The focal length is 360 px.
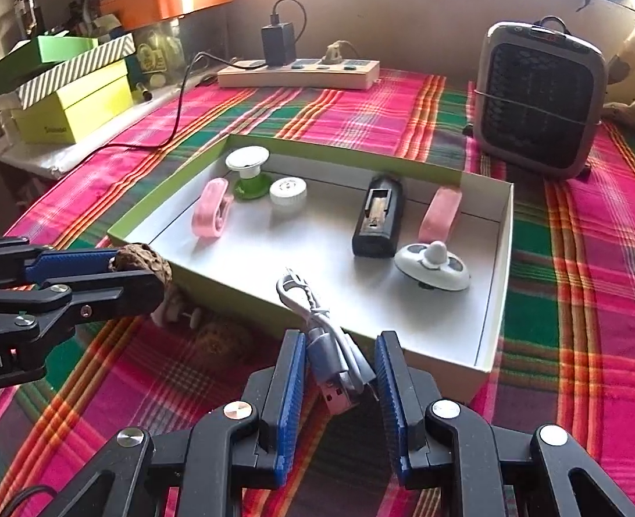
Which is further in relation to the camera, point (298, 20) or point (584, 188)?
point (298, 20)

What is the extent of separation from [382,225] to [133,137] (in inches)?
15.07

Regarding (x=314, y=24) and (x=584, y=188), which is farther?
(x=314, y=24)

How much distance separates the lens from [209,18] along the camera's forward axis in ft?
1.93

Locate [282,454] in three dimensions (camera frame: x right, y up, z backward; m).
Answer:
(-0.008, -0.044, -0.072)

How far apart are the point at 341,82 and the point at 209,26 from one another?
14.70 inches

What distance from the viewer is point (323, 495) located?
132 millimetres

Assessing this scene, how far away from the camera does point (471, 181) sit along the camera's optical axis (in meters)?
0.23

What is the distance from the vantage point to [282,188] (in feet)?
0.84

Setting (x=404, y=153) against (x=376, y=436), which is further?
(x=404, y=153)

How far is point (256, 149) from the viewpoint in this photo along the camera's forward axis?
0.909ft

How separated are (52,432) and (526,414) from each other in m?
0.26

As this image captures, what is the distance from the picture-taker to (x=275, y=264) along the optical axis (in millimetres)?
229

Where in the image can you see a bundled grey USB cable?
[333, 361]

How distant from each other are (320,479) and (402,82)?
0.51 meters

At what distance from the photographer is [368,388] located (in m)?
0.11

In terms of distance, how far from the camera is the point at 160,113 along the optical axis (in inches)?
18.74

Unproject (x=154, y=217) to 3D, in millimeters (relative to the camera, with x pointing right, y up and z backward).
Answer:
(-124, 30, -250)
